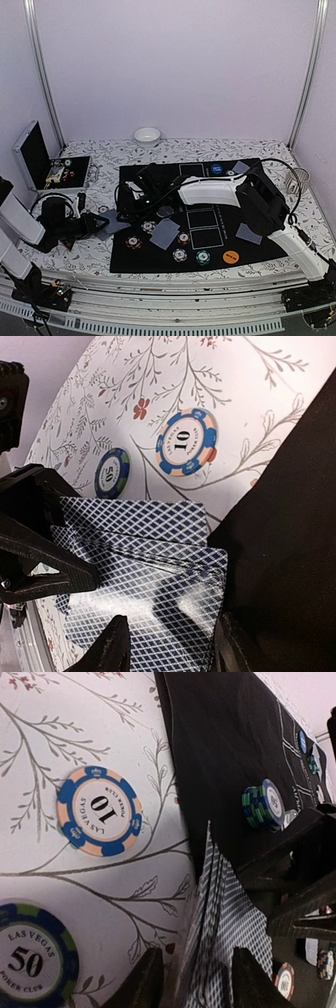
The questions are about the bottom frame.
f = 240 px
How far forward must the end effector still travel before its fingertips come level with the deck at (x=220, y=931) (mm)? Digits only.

21

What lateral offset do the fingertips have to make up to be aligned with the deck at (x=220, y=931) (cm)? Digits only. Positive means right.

+1.2

